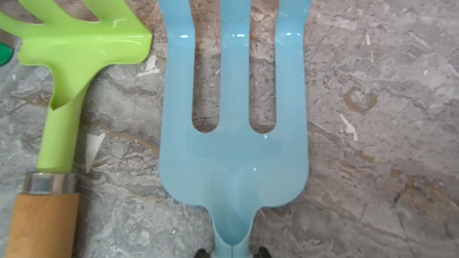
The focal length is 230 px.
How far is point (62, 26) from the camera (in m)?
0.121
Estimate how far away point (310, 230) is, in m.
0.104
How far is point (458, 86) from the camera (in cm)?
10.7
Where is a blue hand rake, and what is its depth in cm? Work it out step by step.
Pixel: (234, 170)
Endpoints: (160, 152), (307, 153)
Size in the image = sqrt((307 - 160)**2 + (153 - 152)**2) = 147 px
Physical size ~ 6.7 cm
Distance from the camera = focal length * physical size / size in the image = 230 * 6.7 / 147 = 10.5 cm
